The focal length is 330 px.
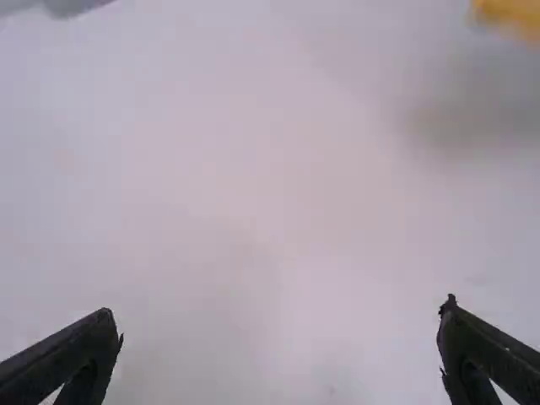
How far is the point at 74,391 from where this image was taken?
80mm

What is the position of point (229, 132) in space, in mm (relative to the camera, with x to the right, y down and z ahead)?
(-31, -47, 214)

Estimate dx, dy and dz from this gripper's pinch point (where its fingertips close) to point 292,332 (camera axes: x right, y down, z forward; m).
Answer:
(0.006, 0.024, 0.057)

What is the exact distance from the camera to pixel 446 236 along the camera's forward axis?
190 mm

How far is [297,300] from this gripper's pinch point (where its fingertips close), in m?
0.067

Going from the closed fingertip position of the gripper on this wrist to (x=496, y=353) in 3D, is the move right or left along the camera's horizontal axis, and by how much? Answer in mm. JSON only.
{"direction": "right", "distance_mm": 47}

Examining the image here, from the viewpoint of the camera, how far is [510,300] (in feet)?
0.566

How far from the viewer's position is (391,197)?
0.200 metres

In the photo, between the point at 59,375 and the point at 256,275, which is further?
the point at 256,275

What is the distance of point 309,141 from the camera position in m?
0.218

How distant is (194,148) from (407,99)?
166 millimetres

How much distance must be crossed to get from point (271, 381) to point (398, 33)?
31.0cm

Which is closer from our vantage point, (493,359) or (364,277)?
(493,359)

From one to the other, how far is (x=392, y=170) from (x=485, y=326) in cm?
14.6

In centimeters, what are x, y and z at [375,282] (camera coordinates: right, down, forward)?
(5.1, 4.0, 17.0)

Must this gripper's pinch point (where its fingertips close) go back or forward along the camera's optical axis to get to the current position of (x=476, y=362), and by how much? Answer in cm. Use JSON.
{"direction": "back", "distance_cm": 1.8}

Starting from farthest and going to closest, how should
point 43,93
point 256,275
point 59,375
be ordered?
point 43,93 > point 256,275 > point 59,375

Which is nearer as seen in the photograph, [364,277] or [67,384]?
[67,384]

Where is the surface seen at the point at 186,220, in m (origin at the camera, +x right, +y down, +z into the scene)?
(-0.049, 0.008, 0.177)

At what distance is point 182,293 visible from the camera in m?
0.156

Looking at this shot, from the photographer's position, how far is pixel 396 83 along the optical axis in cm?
26.3

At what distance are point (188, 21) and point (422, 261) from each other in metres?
0.264

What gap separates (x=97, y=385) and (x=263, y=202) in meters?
0.122

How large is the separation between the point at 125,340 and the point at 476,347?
133 mm

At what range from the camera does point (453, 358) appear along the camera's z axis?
0.284 ft

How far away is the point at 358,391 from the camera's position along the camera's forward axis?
0.142 meters

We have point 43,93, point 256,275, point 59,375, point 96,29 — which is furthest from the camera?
point 96,29
